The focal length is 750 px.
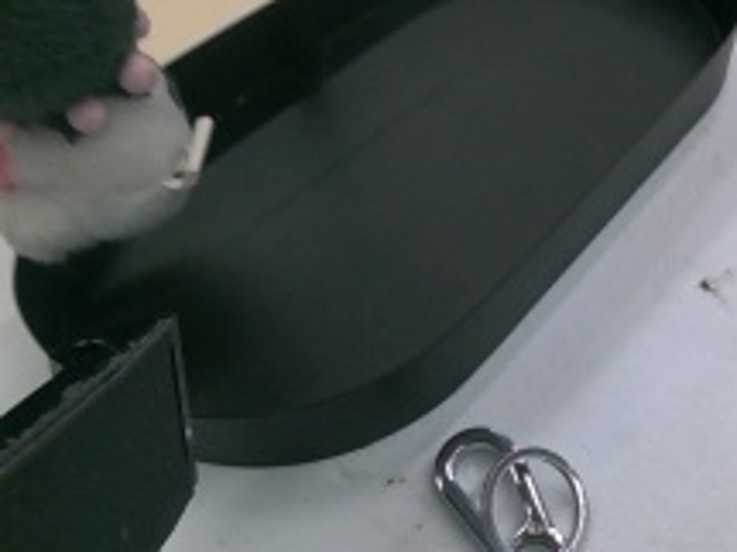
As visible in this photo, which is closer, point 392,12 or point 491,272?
point 491,272

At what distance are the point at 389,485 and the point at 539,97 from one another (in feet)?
0.55

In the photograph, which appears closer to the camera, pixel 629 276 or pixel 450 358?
pixel 450 358

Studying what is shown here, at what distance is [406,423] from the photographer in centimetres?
20.7

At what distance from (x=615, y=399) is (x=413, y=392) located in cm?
5.8

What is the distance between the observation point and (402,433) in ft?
0.68

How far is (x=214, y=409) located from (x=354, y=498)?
0.165ft

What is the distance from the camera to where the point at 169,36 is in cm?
38.1

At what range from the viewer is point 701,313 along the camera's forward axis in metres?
0.22

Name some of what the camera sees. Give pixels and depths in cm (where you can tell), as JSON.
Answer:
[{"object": "black oval tray", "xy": [635, 152], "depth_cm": 23.0}, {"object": "ring", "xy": [515, 509]}]

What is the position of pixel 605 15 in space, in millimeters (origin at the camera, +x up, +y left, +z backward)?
(114, -104, -317)

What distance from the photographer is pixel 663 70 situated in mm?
290

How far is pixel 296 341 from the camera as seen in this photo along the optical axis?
0.759 feet

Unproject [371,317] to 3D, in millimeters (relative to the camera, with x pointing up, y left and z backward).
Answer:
(-13, -2, -233)

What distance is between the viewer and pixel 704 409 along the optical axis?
197 millimetres

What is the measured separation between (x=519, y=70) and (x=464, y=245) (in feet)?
0.32

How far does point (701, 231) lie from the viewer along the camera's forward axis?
9.34 inches

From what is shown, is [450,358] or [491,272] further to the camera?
[491,272]
